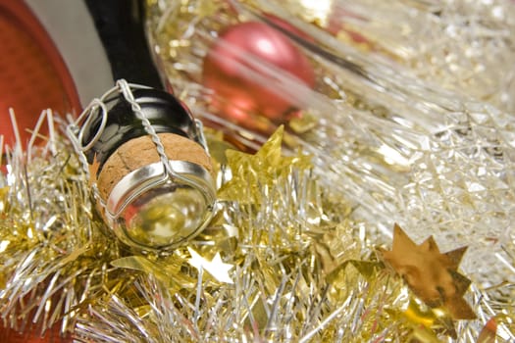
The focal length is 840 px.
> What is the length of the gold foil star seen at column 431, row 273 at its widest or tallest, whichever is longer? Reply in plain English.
Around 2.9 cm long.
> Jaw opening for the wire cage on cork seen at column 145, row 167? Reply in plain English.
Something like 3.3 cm.
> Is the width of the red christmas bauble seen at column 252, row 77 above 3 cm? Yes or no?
Yes.
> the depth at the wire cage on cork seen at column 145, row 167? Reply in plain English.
21.4 cm or so.
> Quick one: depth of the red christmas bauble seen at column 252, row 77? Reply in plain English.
It's roughly 33.0 cm from the lens.
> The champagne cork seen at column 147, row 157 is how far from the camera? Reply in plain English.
Looks like 21.7 cm.
